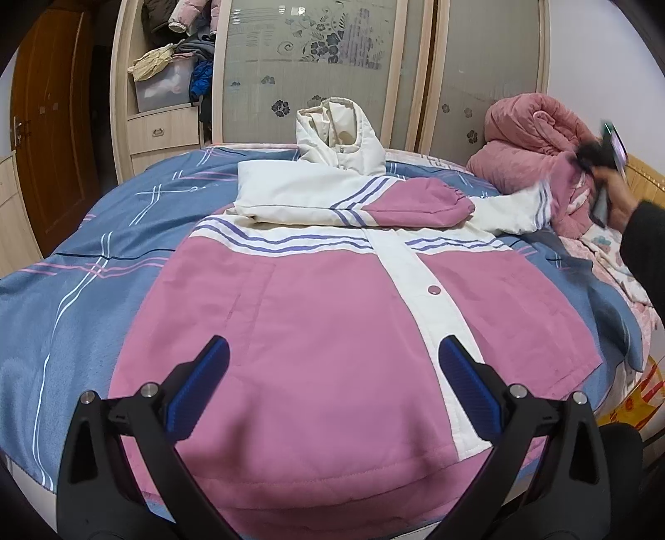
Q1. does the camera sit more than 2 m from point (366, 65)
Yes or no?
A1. no

